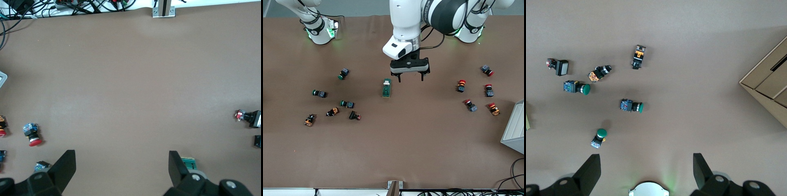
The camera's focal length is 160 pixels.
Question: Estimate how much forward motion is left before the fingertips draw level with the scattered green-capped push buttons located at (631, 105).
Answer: 39.5 cm

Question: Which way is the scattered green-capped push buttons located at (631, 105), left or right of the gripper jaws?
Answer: left

